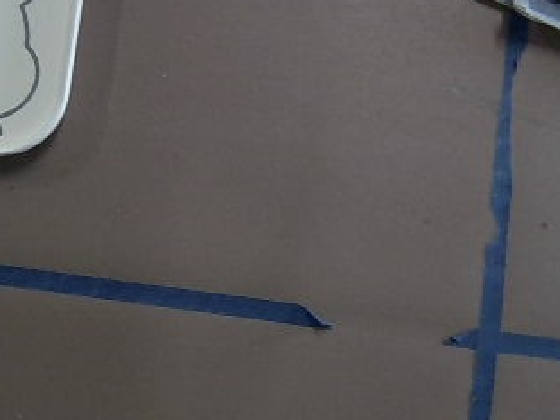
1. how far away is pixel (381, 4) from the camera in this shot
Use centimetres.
42.2
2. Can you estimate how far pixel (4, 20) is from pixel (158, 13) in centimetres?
7.7
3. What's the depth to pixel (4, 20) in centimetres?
40.4
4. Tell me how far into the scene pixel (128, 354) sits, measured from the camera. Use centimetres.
38.6
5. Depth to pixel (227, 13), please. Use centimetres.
41.5
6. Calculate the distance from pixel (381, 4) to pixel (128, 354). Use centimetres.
21.2
